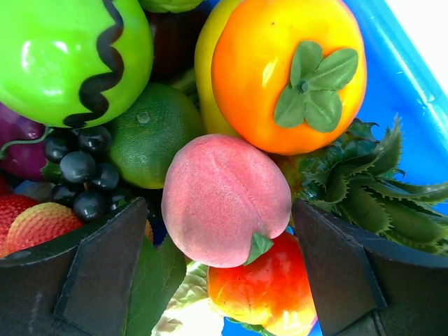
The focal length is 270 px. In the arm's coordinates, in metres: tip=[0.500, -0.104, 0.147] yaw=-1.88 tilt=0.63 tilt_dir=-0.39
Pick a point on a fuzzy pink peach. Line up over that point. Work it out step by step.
Fuzzy pink peach: pixel (226, 199)
Where the gripper would land: (221, 205)
Error right in the picture: about 0.002 m
Error up in the picture: about 0.008 m
Picture right, in the arm's axes = (cos(yaw), sin(yaw)) = (cos(-1.88), sin(-1.88)) = (-0.304, -0.953)
Picture up, in the arm's axes = (-sin(yaw), cos(yaw)) = (0.953, -0.304)
Move = error right * picture right + error up * picture up = 0.002 * (-0.304, -0.953) + 0.008 * (0.953, -0.304) = (0.007, -0.004) m
Goal = tip + move = (0.500, -0.104) + (0.007, -0.004) = (0.507, -0.108) m
Length of the move = sqrt(0.007^2 + (-0.004)^2) = 0.008 m
Lined up to begin with (within 0.02 m)? 0.008 < 0.02, so yes
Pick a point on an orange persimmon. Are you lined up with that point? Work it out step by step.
Orange persimmon: pixel (287, 70)
Where the gripper would land: (221, 205)
Error right in the picture: about 0.027 m
Error up in the picture: about 0.069 m
Picture right, in the arm's axes = (cos(yaw), sin(yaw)) = (cos(-1.88), sin(-1.88)) = (-0.304, -0.953)
Picture up, in the arm's axes = (-sin(yaw), cos(yaw)) = (0.953, -0.304)
Move = error right * picture right + error up * picture up = 0.027 * (-0.304, -0.953) + 0.069 * (0.953, -0.304) = (0.058, -0.047) m
Goal = tip + move = (0.500, -0.104) + (0.058, -0.047) = (0.558, -0.151) m
Length of the move = sqrt(0.058^2 + (-0.047)^2) = 0.075 m
Lined up (within 0.02 m)? 0.075 >= 0.02, so no
